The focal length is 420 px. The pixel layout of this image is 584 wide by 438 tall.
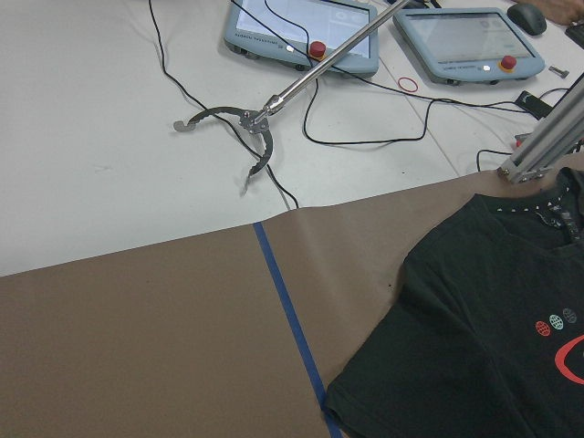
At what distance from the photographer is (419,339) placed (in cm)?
44.1

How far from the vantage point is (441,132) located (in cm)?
79.1

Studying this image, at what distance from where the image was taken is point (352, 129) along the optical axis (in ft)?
2.47

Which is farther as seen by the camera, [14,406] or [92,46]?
[92,46]

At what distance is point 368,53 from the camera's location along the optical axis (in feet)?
2.71

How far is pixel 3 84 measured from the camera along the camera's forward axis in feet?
2.17

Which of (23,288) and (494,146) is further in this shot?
(494,146)

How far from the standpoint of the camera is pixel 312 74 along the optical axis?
743 millimetres

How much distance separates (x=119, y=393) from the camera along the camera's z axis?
0.37 m

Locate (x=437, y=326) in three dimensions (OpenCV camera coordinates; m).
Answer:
(0.153, 0.111, 0.448)

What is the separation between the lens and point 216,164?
25.78 inches

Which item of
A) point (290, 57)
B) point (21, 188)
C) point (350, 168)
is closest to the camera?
point (21, 188)

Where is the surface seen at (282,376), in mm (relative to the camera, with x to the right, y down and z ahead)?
(-9, 147, 402)

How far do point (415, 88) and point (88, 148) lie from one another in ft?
2.00

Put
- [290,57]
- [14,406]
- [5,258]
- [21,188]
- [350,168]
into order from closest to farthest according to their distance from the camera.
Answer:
[14,406] < [5,258] < [21,188] < [350,168] < [290,57]

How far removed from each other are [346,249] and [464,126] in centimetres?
47.2

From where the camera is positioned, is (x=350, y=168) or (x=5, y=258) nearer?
(x=5, y=258)

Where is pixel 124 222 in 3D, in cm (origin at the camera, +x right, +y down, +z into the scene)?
(-22.6, 0.1, 57.3)

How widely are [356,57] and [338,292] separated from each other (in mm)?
530

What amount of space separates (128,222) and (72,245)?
0.07m

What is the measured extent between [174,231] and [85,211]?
121 millimetres

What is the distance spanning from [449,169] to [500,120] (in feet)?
0.66

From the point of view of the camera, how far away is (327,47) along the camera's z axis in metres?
0.81
